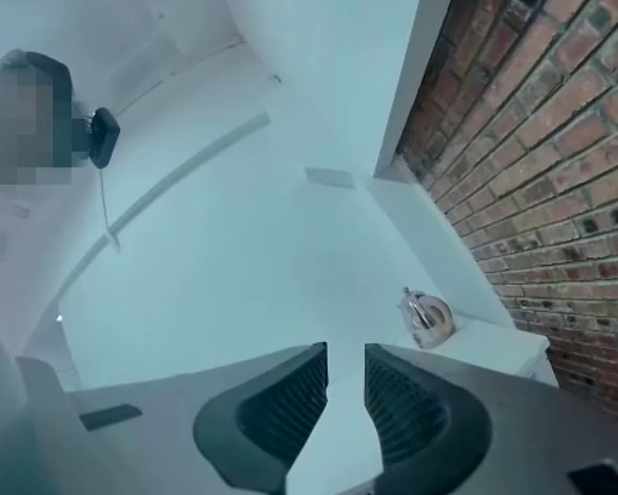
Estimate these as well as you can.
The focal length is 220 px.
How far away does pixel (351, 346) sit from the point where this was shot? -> The depth is 0.902 metres.
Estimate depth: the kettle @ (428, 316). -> Somewhere near 0.619 metres.
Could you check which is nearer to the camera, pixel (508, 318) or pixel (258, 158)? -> Pixel (508, 318) is nearer.
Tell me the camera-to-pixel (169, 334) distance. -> I'd estimate 1.050 metres.
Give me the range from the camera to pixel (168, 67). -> Its depth is about 1.248 metres.
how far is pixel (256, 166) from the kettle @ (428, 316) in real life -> Around 1.067 metres, point to point.
